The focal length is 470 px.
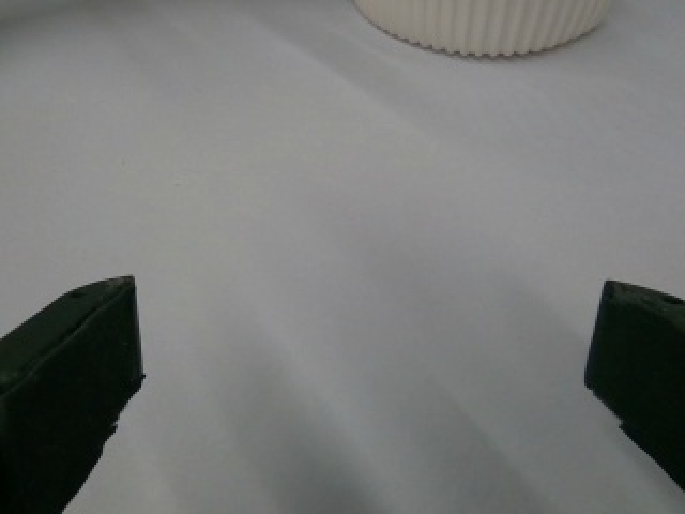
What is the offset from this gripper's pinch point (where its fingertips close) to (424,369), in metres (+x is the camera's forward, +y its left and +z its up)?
(0.026, -0.022, -0.027)

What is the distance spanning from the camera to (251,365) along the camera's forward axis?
0.469ft

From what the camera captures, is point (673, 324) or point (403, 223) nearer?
point (673, 324)

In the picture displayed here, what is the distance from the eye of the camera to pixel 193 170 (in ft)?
0.666

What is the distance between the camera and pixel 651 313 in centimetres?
7.8

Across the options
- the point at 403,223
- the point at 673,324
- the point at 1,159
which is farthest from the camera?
the point at 1,159

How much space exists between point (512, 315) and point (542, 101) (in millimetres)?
115

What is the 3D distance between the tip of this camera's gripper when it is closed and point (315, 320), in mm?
43

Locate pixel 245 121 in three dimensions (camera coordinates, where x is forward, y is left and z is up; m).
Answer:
(0.222, 0.047, 0.066)

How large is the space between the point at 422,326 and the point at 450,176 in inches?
2.74

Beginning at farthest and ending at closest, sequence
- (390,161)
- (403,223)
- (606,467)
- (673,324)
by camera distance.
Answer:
1. (390,161)
2. (403,223)
3. (606,467)
4. (673,324)

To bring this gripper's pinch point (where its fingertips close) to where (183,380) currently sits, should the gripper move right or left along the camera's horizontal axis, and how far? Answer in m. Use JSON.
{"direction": "left", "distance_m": 0.052}

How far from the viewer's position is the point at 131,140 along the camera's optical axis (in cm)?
22.0

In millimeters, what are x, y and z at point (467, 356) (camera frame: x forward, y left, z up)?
(140, -37, -29)

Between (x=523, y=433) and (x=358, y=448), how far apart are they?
4.4 centimetres

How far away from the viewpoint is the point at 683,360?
0.073 metres

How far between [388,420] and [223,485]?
0.047 m

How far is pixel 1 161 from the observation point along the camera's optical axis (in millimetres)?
218

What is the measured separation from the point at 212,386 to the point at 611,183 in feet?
0.524

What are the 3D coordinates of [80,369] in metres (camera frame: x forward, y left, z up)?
(0.066, 0.039, -0.017)

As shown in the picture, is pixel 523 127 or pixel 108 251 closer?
pixel 108 251

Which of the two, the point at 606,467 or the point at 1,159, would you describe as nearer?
the point at 606,467

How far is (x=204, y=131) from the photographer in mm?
219

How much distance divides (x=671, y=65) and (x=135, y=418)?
0.877ft

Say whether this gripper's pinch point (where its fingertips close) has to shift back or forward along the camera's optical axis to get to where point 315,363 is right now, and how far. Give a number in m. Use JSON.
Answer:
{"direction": "forward", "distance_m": 0.029}

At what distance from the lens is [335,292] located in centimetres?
15.8

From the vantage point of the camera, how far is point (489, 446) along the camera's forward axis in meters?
0.124
